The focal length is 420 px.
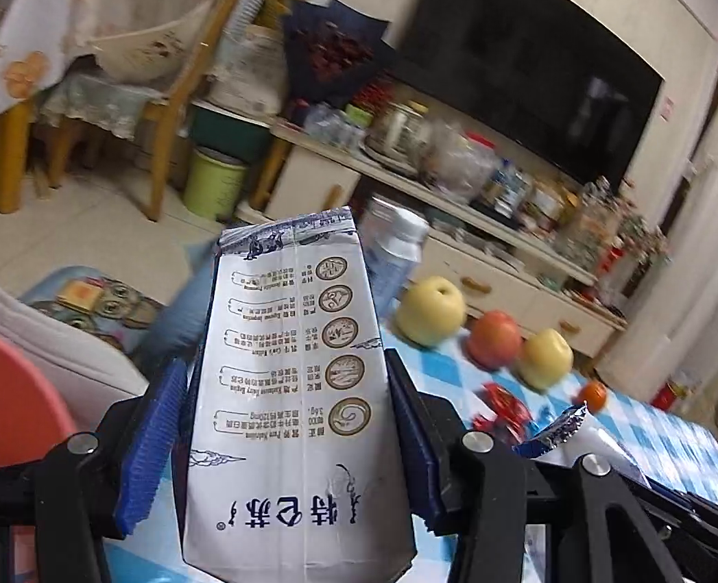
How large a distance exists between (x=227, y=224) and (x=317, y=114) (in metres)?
0.565

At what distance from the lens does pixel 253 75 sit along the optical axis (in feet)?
4.432

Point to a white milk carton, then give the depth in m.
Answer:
[293,424], 0.102 m

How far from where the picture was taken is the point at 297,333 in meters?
0.122

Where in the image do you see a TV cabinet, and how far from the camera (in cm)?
[459,218], 148.6 cm

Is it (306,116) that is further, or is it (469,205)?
(469,205)

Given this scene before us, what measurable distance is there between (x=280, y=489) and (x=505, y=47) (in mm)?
1779

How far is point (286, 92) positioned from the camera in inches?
54.57

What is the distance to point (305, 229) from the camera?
0.154m

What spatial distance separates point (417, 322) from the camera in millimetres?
484

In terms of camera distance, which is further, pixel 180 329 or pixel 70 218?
pixel 70 218

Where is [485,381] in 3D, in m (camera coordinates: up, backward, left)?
(-0.112, -0.504, -0.161)

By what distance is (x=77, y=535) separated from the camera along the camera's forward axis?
48mm

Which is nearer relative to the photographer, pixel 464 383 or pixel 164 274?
pixel 464 383

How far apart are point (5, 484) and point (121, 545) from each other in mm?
159

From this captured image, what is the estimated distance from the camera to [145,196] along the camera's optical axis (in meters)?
1.424

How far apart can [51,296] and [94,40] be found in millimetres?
740

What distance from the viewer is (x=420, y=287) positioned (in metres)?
0.493

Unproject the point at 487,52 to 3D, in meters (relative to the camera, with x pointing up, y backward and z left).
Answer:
(0.921, -1.428, -0.556)

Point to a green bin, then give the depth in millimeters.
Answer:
(214, 181), 1431 millimeters
